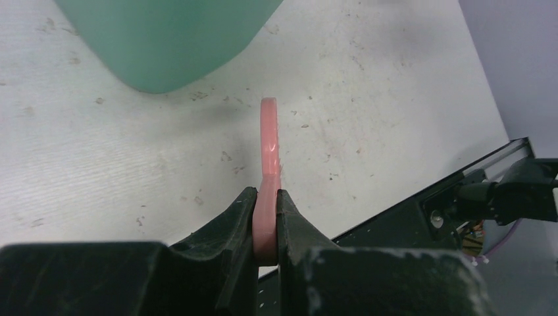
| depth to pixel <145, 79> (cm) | 27 |
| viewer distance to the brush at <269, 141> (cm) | 17 |
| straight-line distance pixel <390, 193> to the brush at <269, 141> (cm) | 33 |
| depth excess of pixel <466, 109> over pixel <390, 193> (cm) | 13 |
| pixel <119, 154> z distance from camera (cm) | 29 |
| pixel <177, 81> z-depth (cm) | 31 |
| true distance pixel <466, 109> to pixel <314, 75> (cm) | 36 |
